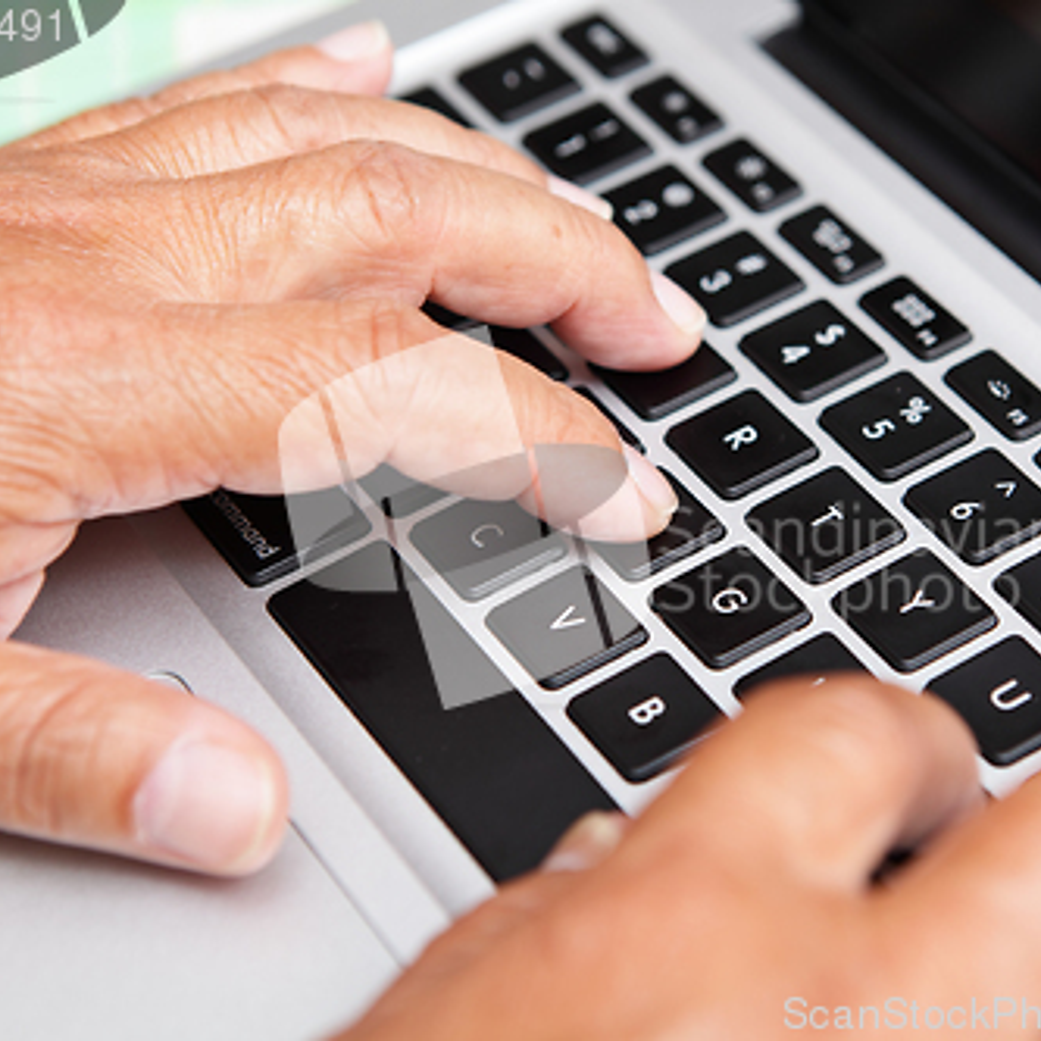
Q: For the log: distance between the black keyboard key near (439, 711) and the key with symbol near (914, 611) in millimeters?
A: about 64 mm
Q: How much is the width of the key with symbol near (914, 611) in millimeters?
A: about 16 mm
